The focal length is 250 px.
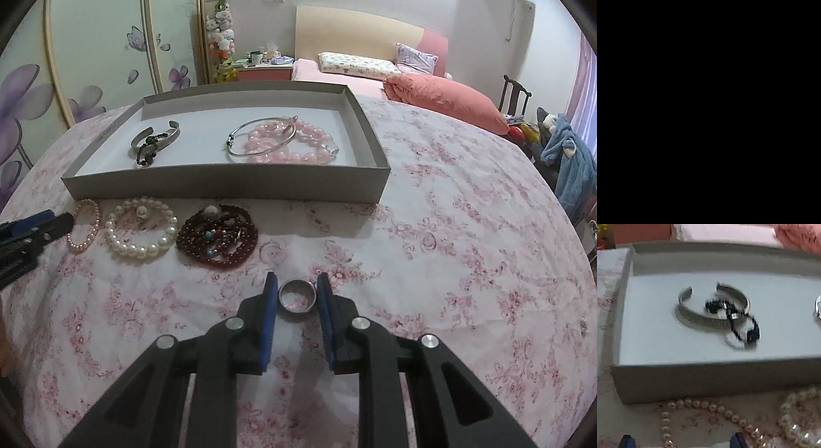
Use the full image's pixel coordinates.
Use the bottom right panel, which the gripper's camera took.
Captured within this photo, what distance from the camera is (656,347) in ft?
0.619

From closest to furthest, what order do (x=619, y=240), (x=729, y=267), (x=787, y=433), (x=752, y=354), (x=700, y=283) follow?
1. (x=787, y=433)
2. (x=752, y=354)
3. (x=700, y=283)
4. (x=729, y=267)
5. (x=619, y=240)

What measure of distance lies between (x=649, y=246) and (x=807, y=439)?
264 millimetres

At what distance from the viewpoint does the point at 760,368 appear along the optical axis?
14.4 centimetres

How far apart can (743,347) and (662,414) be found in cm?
8.8

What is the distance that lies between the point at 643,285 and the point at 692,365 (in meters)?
0.163

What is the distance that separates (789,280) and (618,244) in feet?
5.913

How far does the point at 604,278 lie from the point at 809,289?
25.3 cm

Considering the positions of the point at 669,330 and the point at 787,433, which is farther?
the point at 669,330

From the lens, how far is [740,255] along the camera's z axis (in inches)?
12.31

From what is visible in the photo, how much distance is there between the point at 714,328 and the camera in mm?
214

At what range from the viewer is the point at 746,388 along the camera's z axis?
158mm

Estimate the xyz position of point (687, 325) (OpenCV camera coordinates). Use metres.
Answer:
(-0.018, -0.009, 0.214)

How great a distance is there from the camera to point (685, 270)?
29.5 cm

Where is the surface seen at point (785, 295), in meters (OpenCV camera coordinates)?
(0.088, -0.048, 0.277)

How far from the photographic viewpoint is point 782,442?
5.43 inches

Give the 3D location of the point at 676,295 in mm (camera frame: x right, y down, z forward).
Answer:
(-32, -42, 253)

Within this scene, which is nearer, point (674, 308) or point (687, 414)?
point (687, 414)

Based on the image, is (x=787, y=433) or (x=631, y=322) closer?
(x=787, y=433)

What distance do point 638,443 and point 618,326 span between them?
0.262 ft

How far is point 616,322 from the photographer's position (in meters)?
0.162

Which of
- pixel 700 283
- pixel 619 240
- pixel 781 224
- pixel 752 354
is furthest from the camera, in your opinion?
pixel 619 240

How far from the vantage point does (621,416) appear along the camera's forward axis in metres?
0.141
